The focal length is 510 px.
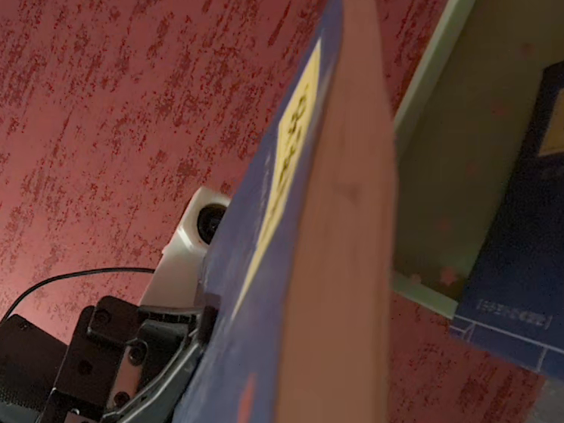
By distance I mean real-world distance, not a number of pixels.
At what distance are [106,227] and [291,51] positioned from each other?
30.3 cm

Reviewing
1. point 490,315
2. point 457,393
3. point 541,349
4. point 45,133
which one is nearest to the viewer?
point 541,349

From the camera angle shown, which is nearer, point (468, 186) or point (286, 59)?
point (468, 186)

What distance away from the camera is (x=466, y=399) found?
0.682 m

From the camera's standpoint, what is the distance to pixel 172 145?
2.049ft

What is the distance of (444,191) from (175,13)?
45.4cm

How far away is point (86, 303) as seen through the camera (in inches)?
23.99

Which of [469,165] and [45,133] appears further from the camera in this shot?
[45,133]

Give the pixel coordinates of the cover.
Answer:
(250, 418)

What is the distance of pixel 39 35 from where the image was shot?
0.599 m

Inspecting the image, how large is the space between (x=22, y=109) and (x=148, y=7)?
0.632 feet

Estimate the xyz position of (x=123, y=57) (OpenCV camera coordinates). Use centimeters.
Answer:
(-19.5, -17.5, 61.5)

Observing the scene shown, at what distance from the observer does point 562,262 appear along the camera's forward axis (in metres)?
0.218

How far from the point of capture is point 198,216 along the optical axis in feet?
0.895

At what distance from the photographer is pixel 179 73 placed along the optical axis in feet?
2.051

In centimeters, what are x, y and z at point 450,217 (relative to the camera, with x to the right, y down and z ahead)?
(8.4, 0.4, 28.6)

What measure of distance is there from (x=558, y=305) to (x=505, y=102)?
4.51 inches

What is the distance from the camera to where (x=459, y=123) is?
0.284 m
